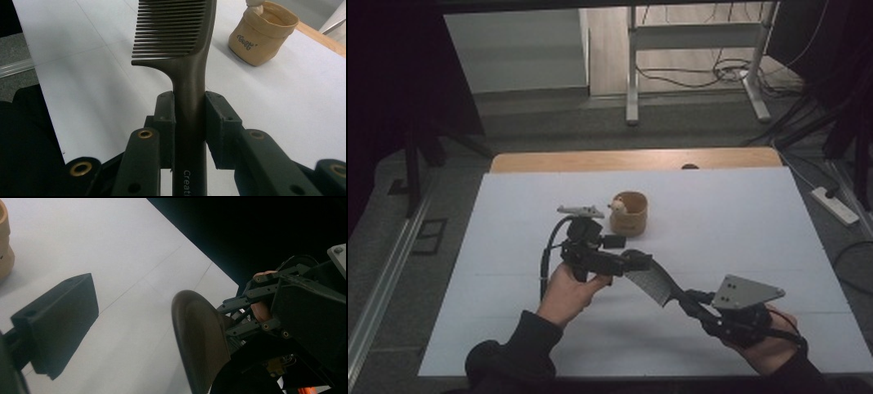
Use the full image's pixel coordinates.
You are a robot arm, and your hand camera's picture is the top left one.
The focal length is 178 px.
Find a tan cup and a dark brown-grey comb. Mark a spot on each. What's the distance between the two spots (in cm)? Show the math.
Tan cup: at (261, 34), depth ≈ 26.4 cm
Dark brown-grey comb: at (186, 49), depth ≈ 8.8 cm
Offset in the image plane ≈ 14.4 cm
Depth offset = 26.4 − 8.8 = 17.6 cm
Straight-line distance = √(offset in the image plane² + depth offset²) = √(14.4² + 17.6²) = 22.7 cm
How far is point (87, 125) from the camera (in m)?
0.209
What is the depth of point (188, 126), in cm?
8.7
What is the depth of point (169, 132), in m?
0.072
